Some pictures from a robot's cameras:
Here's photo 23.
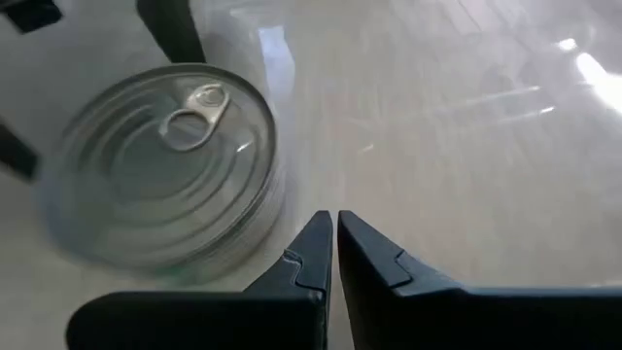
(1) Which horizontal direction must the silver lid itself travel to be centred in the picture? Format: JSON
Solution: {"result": "right"}
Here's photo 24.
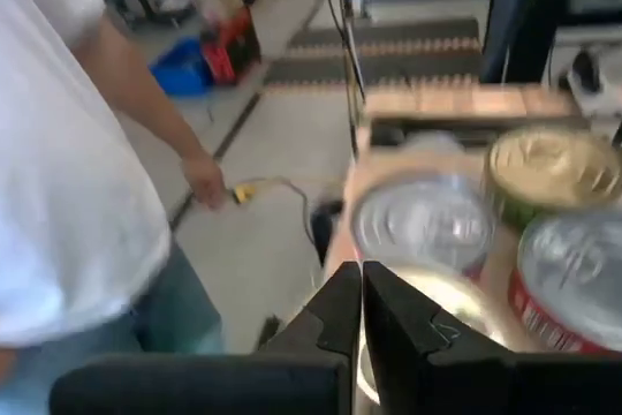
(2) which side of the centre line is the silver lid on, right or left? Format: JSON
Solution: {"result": "right"}
